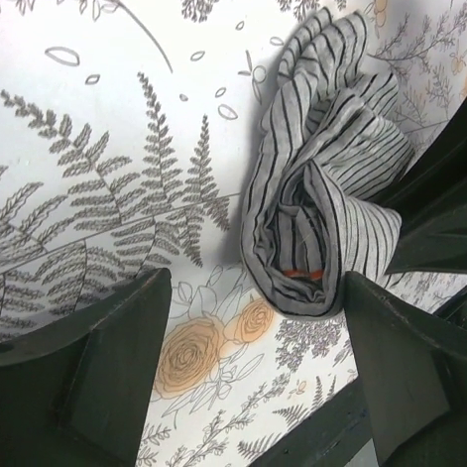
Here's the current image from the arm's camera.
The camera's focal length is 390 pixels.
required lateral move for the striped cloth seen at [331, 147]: right
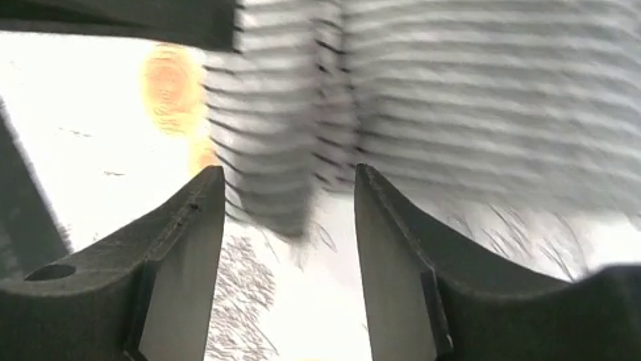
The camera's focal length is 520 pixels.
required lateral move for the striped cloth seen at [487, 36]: right
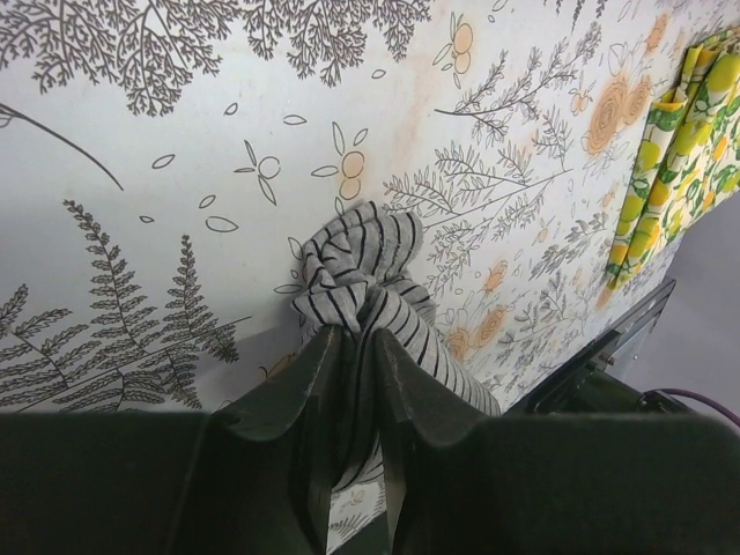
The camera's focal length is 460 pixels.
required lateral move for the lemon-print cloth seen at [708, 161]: right
